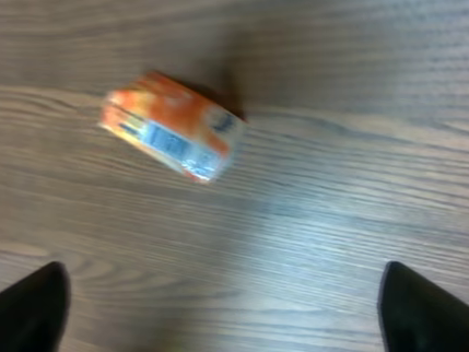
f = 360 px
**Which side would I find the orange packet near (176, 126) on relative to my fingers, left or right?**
That's left.

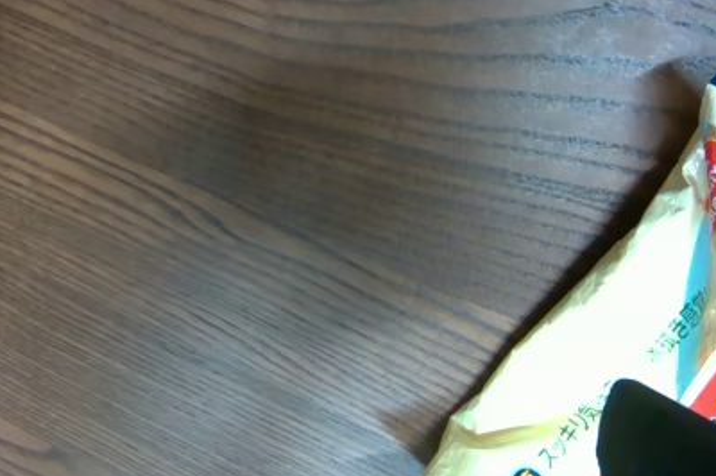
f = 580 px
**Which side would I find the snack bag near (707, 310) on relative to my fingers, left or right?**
That's right.

